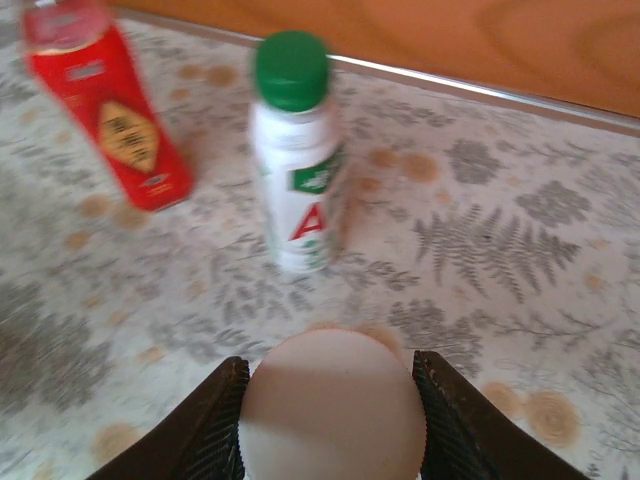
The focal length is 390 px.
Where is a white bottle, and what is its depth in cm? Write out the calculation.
Pixel: (301, 179)
Endpoints: (253, 159), (342, 144)
Span in pixels = √((342 - 253)² + (159 - 144)²) = 90 px
Real span ≈ 5.3 cm
Distance = focal length × real span / span in pixels = 390 × 5.3 / 90 = 23.0 cm
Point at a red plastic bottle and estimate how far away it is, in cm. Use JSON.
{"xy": [78, 55], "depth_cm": 23.1}
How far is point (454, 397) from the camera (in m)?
0.071
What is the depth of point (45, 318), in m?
0.327
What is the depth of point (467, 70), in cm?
48.1
